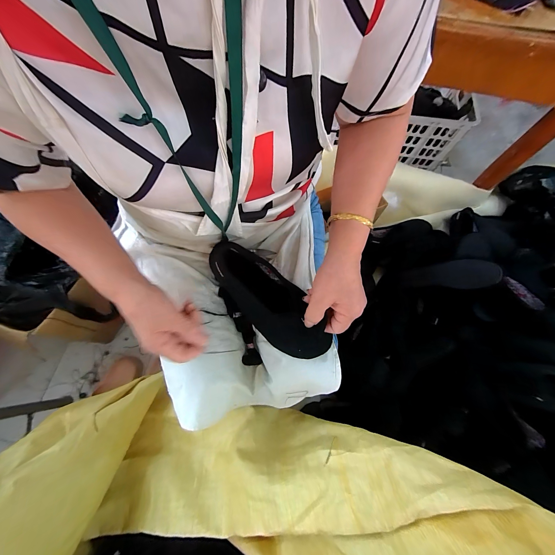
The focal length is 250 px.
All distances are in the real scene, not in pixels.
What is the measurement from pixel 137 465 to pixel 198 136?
669mm

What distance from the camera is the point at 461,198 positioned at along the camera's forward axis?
2.872 ft

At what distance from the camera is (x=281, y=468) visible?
1.436 ft

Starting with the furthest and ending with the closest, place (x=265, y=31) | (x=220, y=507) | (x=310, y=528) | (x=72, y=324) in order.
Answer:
(x=72, y=324) > (x=220, y=507) > (x=310, y=528) > (x=265, y=31)

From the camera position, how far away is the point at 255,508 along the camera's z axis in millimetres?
418

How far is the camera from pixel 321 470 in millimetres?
405

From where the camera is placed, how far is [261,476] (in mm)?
430

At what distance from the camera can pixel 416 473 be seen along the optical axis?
33.5 cm

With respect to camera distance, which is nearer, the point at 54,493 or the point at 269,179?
the point at 269,179

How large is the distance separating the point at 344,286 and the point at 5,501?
1.895 ft

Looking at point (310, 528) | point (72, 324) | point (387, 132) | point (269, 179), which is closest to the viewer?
point (269, 179)

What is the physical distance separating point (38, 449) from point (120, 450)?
0.424ft

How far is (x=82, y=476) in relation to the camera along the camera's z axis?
16.50 inches

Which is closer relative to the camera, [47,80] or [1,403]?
[47,80]

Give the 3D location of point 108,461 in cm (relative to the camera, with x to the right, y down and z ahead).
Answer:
(-32.3, 35.2, 46.9)

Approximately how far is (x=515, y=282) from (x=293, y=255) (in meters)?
0.616

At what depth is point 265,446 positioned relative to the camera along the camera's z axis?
0.497 metres

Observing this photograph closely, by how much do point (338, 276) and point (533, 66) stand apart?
59.2 cm

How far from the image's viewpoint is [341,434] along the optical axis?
44.3 centimetres

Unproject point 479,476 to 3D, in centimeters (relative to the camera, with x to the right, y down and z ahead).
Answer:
(24.7, 24.4, 30.0)

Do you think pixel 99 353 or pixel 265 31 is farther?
pixel 99 353

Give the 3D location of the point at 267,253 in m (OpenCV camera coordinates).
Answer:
(-0.017, -0.043, 0.435)

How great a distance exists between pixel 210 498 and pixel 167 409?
8.03 inches
